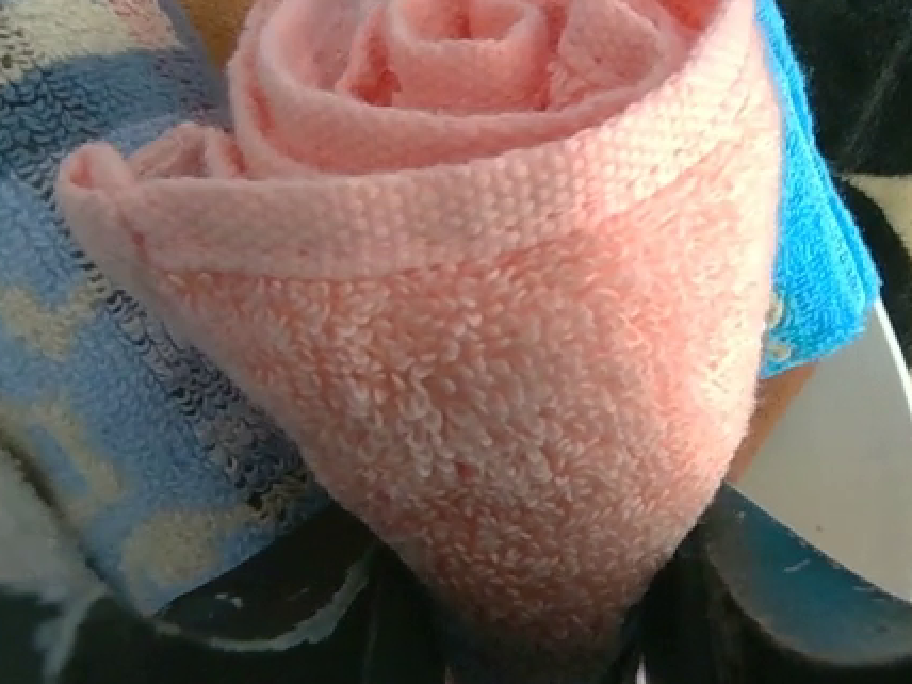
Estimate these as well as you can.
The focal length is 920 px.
The side-to-side move that centers the gripper on the salmon pink towel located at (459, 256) is 0.006 metres to the left.
The range from the camera to the salmon pink towel is 0.067 metres.
